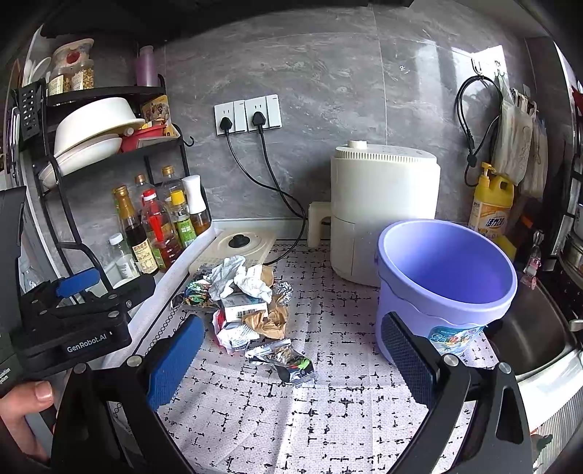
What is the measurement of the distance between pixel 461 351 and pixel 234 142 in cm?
64.5

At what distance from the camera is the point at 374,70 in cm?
38.1

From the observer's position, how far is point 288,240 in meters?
0.627

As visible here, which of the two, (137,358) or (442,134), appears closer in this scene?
(137,358)

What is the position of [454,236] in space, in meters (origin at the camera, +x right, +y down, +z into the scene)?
(0.254, -0.021, 0.282)

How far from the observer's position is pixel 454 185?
481mm

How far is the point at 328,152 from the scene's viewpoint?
1.695 ft

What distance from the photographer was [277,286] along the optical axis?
15.67 inches

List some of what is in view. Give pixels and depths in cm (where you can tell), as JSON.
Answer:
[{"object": "sink", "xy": [536, 339]}, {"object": "shiny wrapper", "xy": [282, 358], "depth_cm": 28.5}]

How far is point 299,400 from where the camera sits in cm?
24.8

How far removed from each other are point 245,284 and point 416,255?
27.9 centimetres

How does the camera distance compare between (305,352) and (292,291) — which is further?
(292,291)

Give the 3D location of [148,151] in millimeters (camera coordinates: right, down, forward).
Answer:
(-333, -228, 406)

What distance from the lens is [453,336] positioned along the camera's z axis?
178 millimetres

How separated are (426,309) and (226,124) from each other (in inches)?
22.57

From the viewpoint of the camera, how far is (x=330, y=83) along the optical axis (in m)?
0.421

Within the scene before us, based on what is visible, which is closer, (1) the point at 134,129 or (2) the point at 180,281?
(1) the point at 134,129

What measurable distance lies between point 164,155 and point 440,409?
76.5 centimetres
